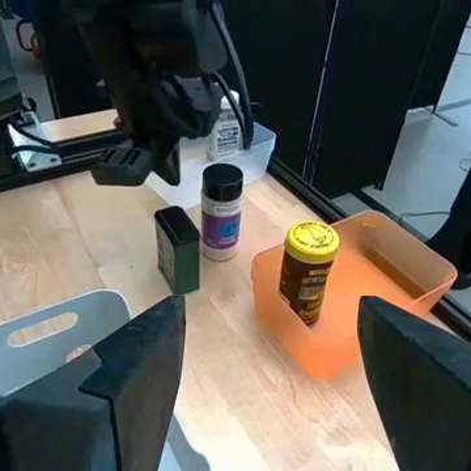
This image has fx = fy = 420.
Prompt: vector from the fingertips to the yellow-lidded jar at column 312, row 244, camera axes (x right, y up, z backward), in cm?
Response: (6.2, 1.2, -27.2)

